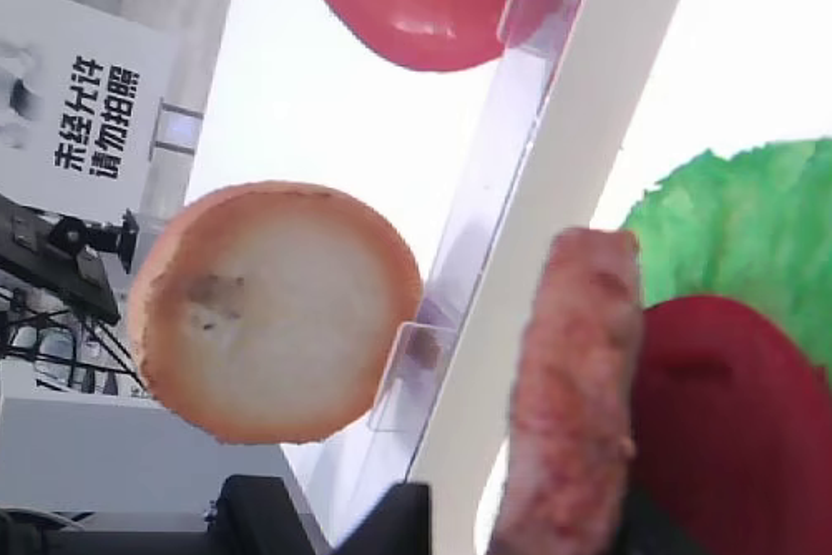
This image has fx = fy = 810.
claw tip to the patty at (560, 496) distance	2.8 cm.
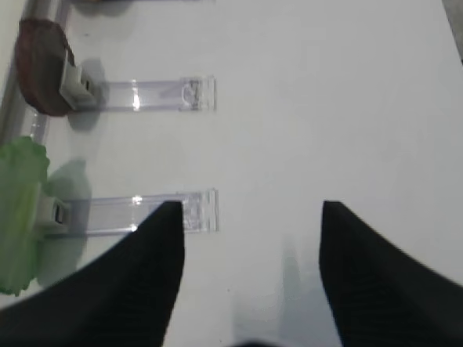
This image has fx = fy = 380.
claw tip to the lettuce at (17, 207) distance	23.6 cm.
